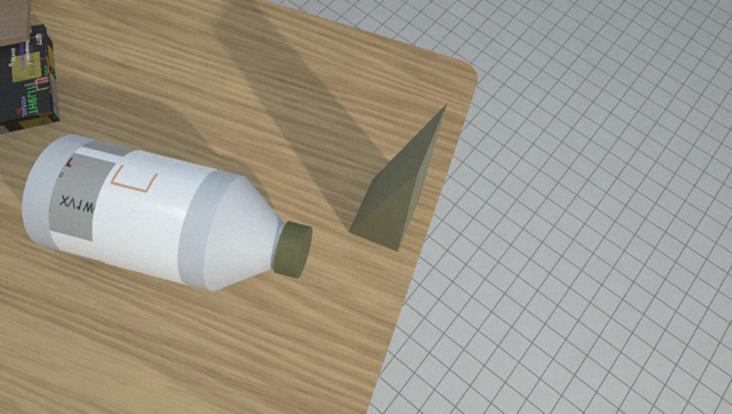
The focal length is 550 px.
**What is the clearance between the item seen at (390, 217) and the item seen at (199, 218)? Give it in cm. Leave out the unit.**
3

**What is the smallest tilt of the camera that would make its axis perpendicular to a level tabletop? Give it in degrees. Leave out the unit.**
24

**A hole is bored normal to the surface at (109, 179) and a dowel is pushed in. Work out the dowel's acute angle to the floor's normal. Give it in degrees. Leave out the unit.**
3

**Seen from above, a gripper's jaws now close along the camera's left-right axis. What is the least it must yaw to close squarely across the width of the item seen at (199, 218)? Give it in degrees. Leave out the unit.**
80

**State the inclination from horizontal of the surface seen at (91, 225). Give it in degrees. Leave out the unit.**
42

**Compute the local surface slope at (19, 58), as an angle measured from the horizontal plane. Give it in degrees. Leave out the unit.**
0

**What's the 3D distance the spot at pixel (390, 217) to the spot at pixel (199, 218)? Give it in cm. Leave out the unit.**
10

